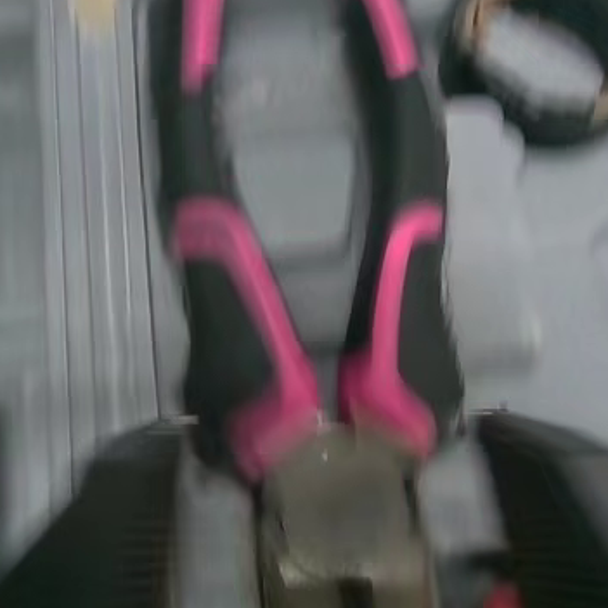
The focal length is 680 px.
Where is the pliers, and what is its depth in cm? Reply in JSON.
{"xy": [343, 560], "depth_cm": 10.6}
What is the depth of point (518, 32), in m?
0.16
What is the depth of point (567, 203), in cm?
14.7
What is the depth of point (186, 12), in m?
0.14
